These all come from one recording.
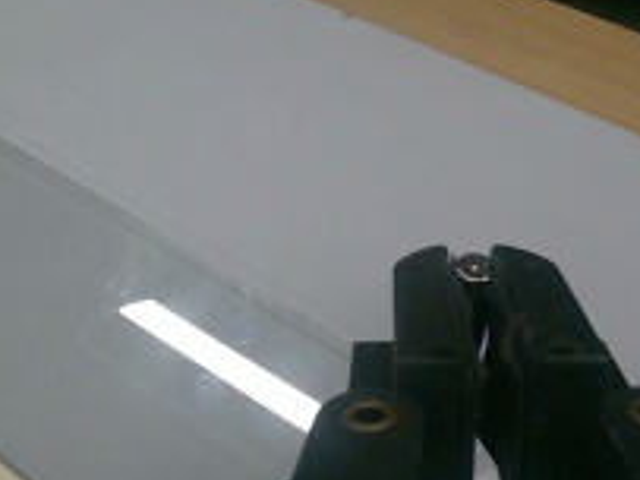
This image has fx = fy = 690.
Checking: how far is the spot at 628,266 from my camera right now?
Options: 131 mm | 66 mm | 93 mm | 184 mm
184 mm
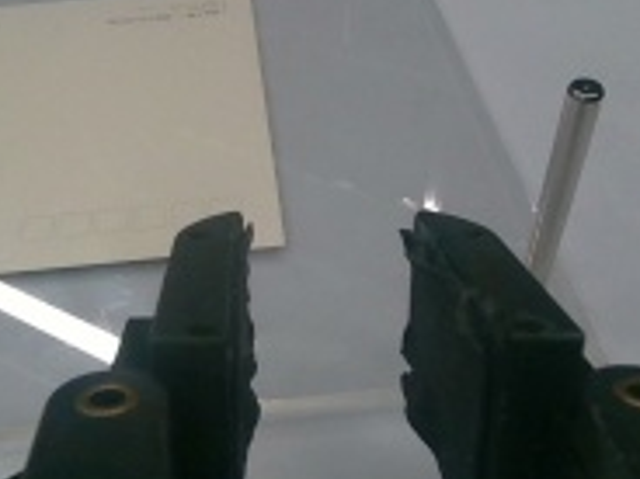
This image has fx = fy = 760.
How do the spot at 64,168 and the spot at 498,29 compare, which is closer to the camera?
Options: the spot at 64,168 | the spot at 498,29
the spot at 64,168
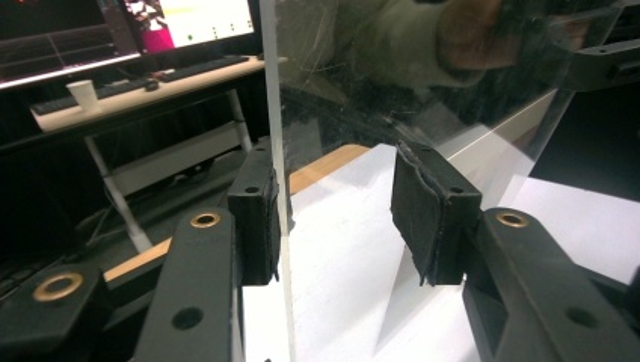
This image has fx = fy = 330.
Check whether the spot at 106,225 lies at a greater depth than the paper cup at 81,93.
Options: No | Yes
Yes
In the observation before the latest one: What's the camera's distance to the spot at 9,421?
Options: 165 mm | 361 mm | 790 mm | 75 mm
165 mm
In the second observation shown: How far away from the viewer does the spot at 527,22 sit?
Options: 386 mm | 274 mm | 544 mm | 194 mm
274 mm
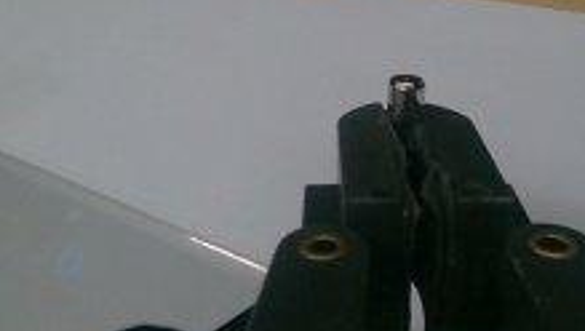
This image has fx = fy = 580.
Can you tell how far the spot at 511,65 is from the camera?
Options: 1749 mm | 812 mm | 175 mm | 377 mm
175 mm
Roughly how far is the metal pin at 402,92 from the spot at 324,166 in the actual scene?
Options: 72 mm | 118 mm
72 mm
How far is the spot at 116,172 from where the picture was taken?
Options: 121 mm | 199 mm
199 mm
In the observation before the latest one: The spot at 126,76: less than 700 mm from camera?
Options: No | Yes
No
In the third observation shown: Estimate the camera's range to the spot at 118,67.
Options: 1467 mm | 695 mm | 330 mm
1467 mm
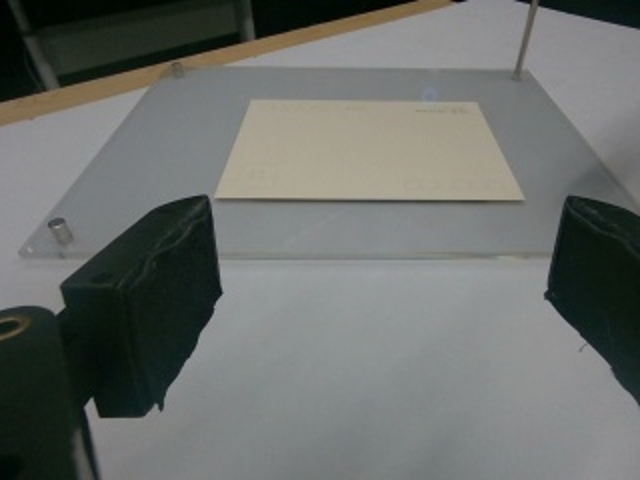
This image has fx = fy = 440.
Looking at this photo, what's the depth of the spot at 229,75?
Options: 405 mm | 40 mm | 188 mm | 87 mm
405 mm
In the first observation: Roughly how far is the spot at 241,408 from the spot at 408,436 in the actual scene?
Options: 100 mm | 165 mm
100 mm
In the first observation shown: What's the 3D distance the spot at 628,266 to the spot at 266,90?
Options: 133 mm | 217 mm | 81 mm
133 mm
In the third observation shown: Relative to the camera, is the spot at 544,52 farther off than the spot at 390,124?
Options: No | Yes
Yes
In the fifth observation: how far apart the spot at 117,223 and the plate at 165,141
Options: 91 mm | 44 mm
91 mm
